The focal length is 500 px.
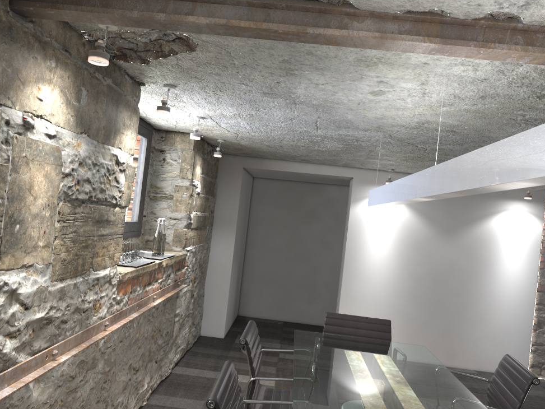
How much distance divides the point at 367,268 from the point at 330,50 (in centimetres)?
412

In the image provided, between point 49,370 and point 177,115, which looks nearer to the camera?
point 49,370

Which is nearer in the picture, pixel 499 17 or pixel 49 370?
pixel 499 17

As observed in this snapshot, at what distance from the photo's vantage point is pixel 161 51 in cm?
223

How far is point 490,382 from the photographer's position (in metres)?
2.93

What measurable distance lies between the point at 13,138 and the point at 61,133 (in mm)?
345

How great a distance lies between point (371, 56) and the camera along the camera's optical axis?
1947 mm

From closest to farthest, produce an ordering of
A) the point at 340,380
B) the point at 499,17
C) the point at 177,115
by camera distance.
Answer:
the point at 499,17 < the point at 340,380 < the point at 177,115

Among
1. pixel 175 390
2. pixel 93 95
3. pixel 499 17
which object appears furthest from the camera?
pixel 175 390

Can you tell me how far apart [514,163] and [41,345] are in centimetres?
186

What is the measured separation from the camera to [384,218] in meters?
5.74

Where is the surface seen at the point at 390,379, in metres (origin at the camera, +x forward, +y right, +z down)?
(2.59, 0.61, 0.91)

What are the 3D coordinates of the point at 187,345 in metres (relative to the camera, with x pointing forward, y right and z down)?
(5.03, -0.87, 1.44)

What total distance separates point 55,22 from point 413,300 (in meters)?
4.88

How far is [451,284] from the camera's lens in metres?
5.68

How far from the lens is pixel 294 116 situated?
3264mm

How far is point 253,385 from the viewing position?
257 cm

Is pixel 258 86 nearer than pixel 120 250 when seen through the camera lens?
Yes

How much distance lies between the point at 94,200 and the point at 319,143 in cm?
232

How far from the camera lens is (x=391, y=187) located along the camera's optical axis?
2.67m

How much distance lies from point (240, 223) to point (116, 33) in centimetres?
428

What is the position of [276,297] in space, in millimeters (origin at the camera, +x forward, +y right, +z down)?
(7129, 56, 1340)

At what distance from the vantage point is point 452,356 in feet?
18.6
